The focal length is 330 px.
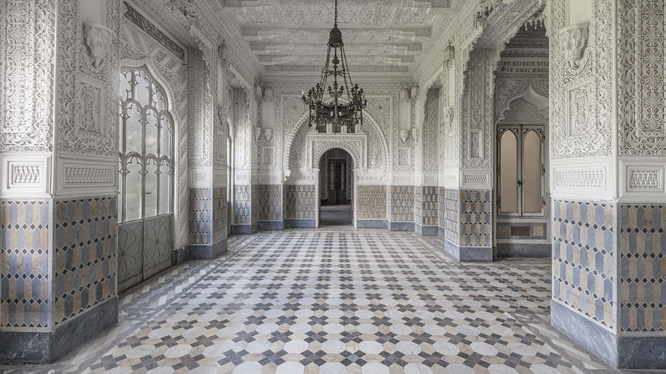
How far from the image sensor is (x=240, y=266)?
503 cm

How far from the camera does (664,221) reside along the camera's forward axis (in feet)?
7.68

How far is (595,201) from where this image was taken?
2.50m

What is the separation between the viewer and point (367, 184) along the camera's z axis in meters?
9.02

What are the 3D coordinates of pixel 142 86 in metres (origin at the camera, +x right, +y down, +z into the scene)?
(-2.53, -1.33, 4.36)

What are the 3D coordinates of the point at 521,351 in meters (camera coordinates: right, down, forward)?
(1.47, 1.28, 2.55)

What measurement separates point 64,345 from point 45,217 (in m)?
0.96

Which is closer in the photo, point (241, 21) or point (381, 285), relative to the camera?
point (381, 285)

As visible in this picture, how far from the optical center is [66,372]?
2.21m

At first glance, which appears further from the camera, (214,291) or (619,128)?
(214,291)

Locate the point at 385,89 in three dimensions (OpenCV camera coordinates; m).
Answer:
(1.38, -2.56, 8.61)

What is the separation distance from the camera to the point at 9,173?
7.55ft

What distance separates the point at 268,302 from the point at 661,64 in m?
3.90

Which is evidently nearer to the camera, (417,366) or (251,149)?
(417,366)

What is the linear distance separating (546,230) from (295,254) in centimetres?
445

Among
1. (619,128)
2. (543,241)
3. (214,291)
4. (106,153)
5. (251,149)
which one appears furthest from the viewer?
(251,149)

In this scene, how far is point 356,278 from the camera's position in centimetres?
444

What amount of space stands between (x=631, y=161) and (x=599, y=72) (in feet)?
2.31

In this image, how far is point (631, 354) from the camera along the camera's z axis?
7.61ft

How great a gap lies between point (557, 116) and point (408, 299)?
7.58ft

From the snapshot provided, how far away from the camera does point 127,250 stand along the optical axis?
3.99 meters

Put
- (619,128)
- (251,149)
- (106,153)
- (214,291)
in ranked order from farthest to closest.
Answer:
(251,149) → (214,291) → (106,153) → (619,128)

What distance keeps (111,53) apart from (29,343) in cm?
231
